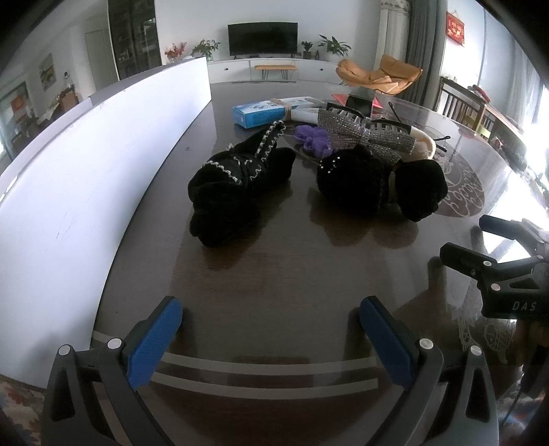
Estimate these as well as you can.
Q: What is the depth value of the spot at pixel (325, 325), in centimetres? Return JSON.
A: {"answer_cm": 12}
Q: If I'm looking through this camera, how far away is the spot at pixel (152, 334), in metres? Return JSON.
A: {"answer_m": 0.07}
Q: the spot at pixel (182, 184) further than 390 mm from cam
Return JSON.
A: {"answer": false}
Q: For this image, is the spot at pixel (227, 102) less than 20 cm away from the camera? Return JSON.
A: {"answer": false}
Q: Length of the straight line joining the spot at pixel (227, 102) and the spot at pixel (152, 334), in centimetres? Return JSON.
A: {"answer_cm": 43}
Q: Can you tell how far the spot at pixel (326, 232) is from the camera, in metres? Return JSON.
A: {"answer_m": 0.16}
